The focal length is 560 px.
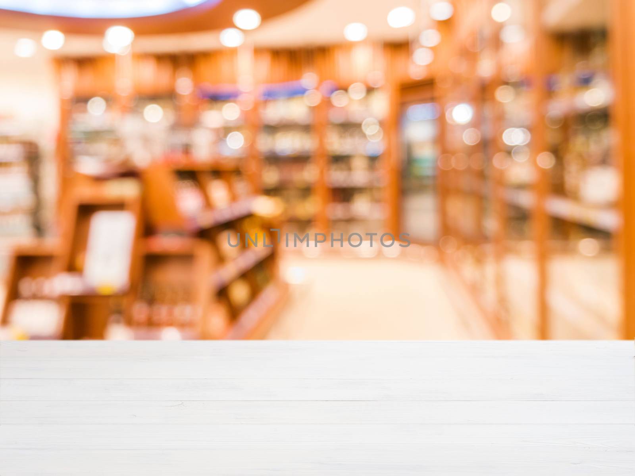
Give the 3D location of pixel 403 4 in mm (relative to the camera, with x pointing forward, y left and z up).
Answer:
(6188, -947, 2592)

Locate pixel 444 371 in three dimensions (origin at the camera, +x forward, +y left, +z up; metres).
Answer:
(0.76, -0.17, -0.18)

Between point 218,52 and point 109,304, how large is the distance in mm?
6034

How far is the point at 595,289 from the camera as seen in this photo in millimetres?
2170

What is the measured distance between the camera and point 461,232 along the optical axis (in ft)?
18.9

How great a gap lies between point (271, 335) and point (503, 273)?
1.79 meters

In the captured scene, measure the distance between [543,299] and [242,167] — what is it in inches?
241

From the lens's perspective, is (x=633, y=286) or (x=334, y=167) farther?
(x=334, y=167)

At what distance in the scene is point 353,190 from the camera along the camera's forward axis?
332 inches

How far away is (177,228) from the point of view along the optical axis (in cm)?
316

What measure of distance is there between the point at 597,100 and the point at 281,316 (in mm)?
3369

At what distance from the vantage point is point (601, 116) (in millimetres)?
2074

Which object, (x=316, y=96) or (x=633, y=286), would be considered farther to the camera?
(x=316, y=96)

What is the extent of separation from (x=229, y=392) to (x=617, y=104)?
1.46 meters

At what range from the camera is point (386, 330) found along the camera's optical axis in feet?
14.4

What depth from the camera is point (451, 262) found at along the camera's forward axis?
21.3ft

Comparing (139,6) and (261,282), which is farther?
(261,282)

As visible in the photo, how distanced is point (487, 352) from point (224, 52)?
8153 millimetres

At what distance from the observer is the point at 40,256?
129 inches

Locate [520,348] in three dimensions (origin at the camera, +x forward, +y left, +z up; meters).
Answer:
(0.83, -0.30, -0.16)

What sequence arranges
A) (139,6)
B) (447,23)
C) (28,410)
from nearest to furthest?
(28,410)
(139,6)
(447,23)

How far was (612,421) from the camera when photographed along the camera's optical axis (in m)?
0.62

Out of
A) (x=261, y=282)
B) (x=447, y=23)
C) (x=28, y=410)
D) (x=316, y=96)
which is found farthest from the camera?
(x=316, y=96)
